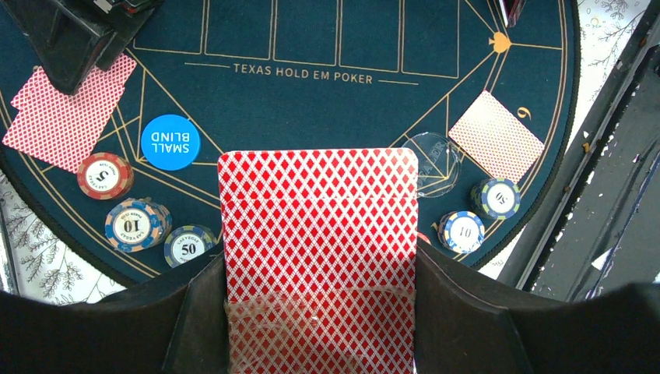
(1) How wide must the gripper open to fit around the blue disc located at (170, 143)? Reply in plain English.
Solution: Approximately 0.050 meters.
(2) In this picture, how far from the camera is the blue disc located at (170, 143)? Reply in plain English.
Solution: Its depth is about 0.296 meters.
